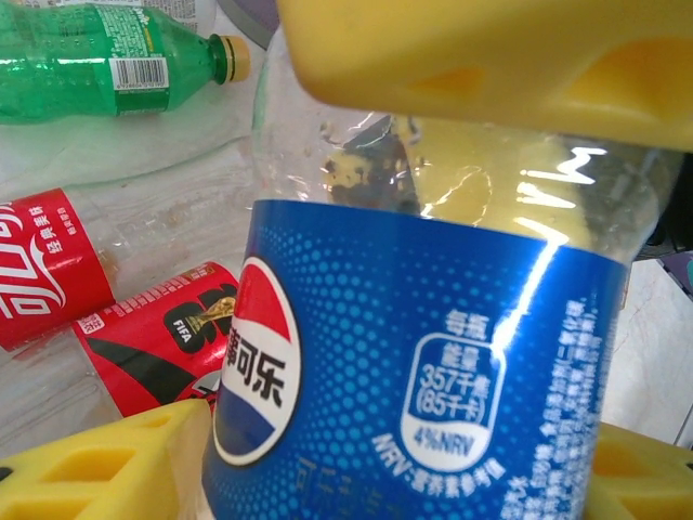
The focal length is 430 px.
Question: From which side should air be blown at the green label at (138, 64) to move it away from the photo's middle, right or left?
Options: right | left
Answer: right

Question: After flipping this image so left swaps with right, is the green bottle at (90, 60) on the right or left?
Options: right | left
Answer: right

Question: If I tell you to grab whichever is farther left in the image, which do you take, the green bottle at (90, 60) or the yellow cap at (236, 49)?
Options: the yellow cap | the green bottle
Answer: the green bottle

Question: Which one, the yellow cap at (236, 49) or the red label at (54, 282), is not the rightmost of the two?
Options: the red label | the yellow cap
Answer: the red label

